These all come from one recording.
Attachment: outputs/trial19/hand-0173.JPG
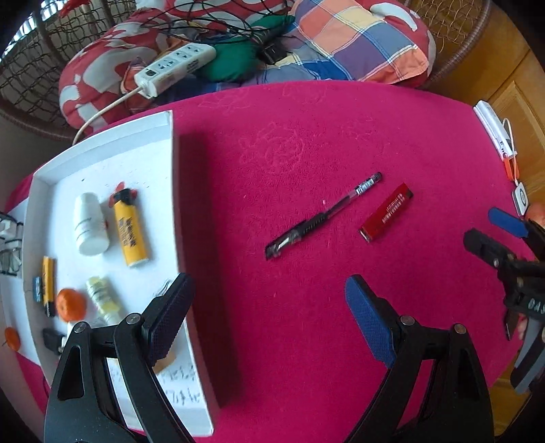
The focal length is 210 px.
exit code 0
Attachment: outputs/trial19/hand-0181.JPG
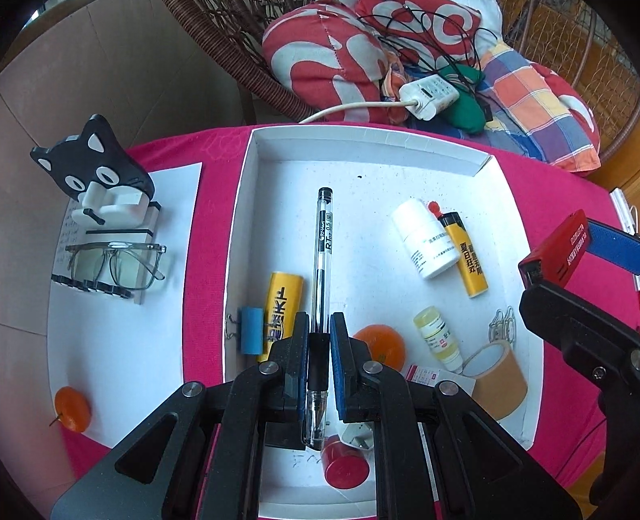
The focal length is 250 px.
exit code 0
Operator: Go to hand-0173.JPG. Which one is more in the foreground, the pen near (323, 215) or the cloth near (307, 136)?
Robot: pen
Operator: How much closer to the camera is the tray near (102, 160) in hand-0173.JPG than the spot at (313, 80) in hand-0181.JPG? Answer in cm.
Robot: 3.0
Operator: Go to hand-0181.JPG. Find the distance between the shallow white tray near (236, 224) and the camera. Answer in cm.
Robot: 16.1
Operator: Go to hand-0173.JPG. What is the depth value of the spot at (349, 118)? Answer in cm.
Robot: 21.9
